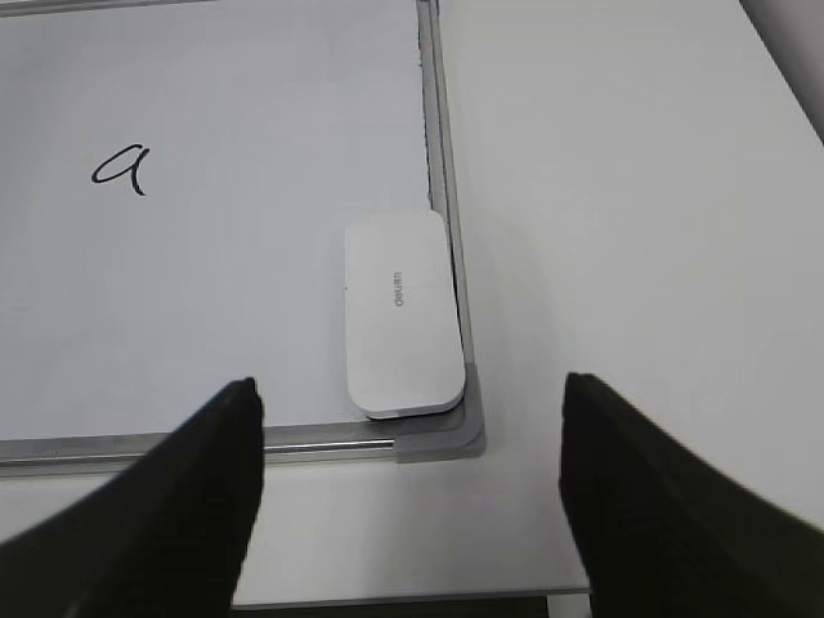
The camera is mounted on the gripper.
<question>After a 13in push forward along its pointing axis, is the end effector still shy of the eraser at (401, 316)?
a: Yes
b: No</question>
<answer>b</answer>
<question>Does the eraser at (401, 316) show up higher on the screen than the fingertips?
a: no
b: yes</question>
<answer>b</answer>
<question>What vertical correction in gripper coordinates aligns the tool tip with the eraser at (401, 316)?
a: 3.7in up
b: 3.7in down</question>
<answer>b</answer>
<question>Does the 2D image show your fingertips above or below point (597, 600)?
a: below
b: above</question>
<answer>b</answer>
